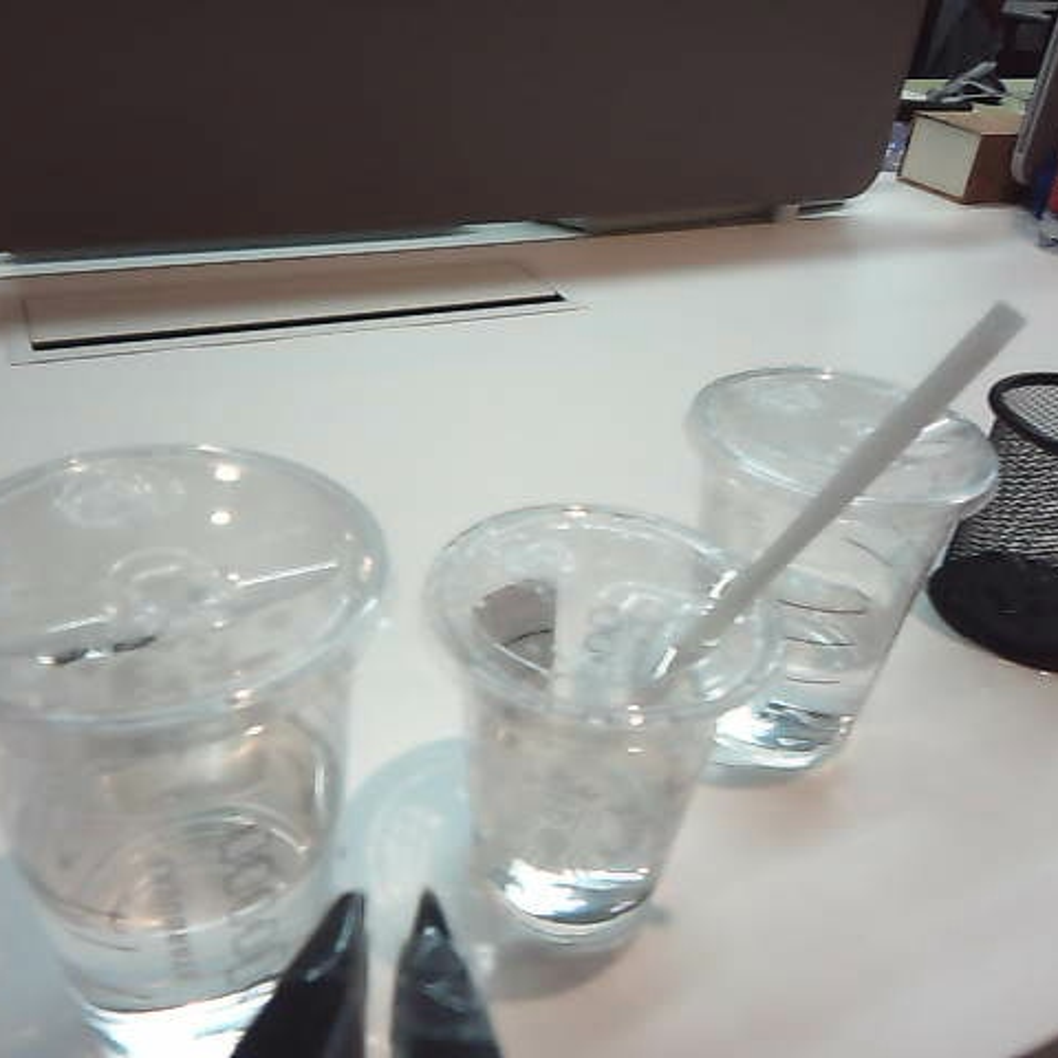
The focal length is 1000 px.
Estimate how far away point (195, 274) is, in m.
0.749
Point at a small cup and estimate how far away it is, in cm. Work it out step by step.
Pixel: (560, 605)
Edge pixels: (580, 507), (653, 886)
Size in the image = √((653 - 580)² + (886 - 507)²) = 386 px
True size ≈ 11.2 cm
Depth = focal length × true size / size in the image = 1000 × 11.2 / 386 = 29.0 cm
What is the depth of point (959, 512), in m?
0.298
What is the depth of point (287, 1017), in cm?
7.9
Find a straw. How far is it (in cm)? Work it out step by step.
Pixel: (926, 402)
Edge pixels: (654, 680), (1014, 311)
Size in the image = √((1014 - 654)² + (680 - 311)²) = 516 px
True size ≈ 11.3 cm
Depth = focal length × true size / size in the image = 1000 × 11.3 / 516 = 21.9 cm
